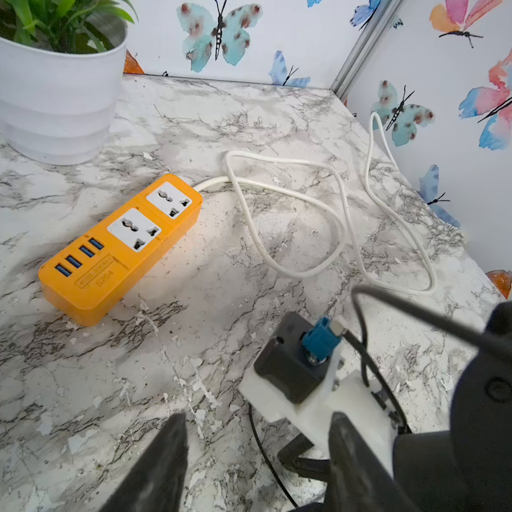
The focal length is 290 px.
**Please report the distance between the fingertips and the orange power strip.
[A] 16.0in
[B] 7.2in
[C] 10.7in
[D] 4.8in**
B

